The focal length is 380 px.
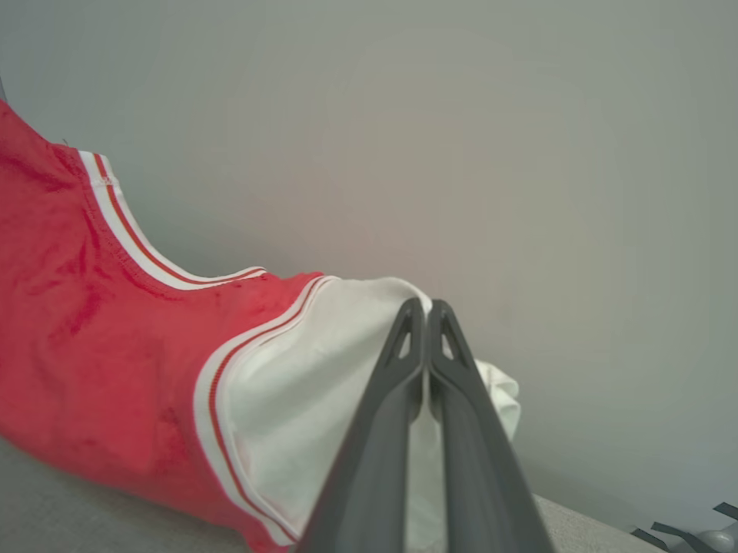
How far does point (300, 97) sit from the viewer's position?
1.193ft

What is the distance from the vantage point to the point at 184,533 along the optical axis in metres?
0.228

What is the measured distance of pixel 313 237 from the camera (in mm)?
436

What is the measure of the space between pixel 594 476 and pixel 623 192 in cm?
36.3

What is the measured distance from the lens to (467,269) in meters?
0.388

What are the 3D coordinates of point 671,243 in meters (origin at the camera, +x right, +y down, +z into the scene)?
(0.265, -0.029, 0.301)

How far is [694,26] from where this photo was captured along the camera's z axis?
0.225 metres

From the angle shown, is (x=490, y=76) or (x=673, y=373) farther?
(x=673, y=373)

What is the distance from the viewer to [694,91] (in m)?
0.243

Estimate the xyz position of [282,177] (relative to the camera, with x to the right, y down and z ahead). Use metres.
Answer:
(-0.091, -0.107, 0.414)

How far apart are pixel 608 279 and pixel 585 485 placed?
0.287 m

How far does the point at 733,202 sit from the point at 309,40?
0.382 m

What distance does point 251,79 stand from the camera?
37.2cm

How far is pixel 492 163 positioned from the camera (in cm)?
33.0

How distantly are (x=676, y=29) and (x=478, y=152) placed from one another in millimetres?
163

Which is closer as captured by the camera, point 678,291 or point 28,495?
point 28,495

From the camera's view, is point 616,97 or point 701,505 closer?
point 616,97
